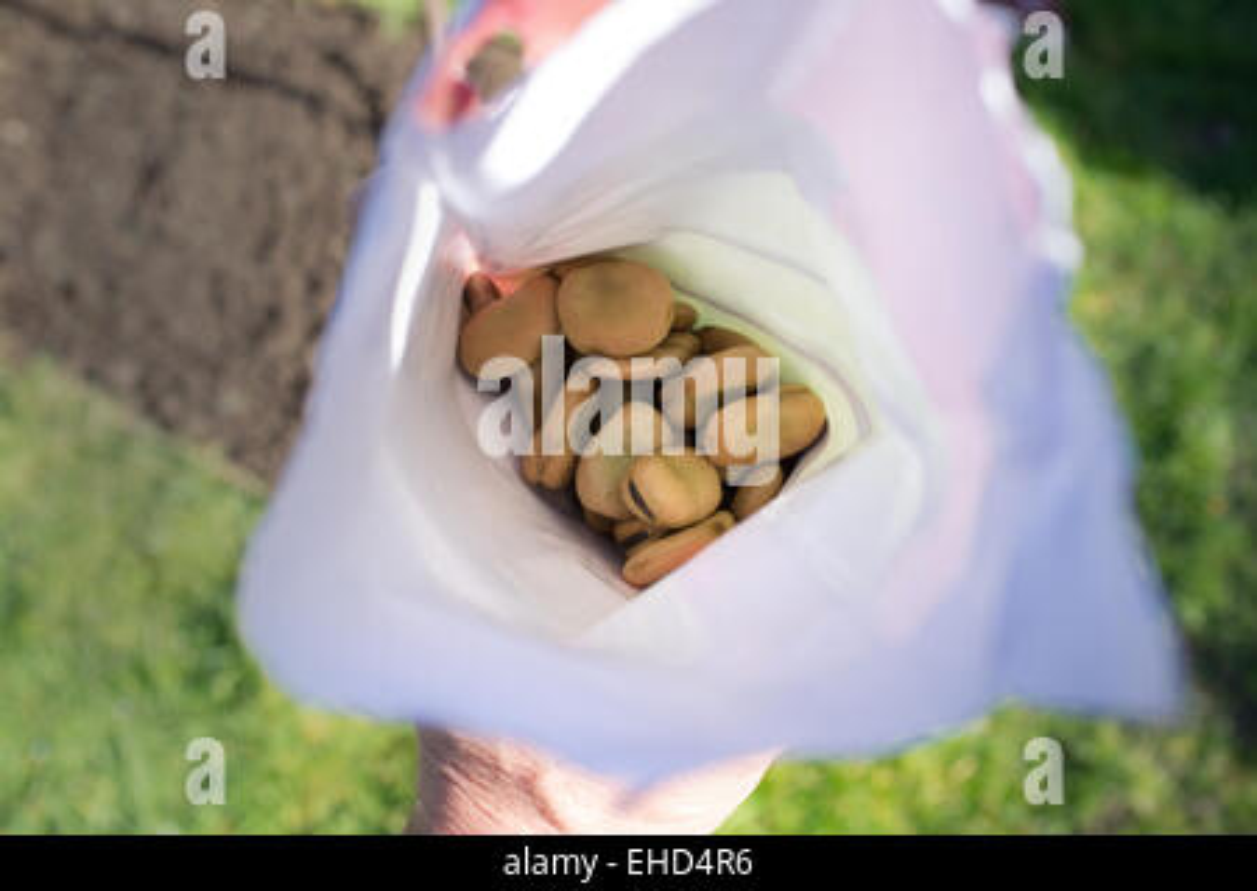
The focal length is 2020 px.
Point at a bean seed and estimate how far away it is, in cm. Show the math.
Position in the image: (671, 490)
Edges: (621, 490), (719, 490)
Size in the image = 719 - 621 = 98 px
Physical size: about 2.1 cm
Distance from the camera = focal length * physical size / size in the image = 2020 * 2.1 / 98 = 43.3 cm
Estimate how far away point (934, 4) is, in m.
0.381
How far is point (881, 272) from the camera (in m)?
0.395
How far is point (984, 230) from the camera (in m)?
0.374
